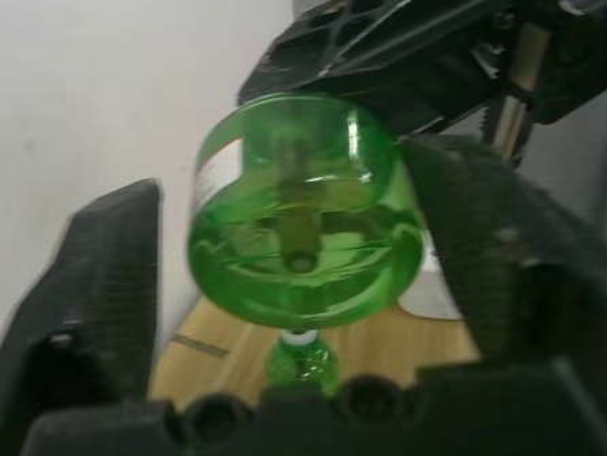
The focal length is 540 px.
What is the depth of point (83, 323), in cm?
6.5
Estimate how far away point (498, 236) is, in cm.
7.1
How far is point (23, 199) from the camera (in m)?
0.261
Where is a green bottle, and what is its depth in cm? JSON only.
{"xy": [304, 241], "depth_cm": 10.3}
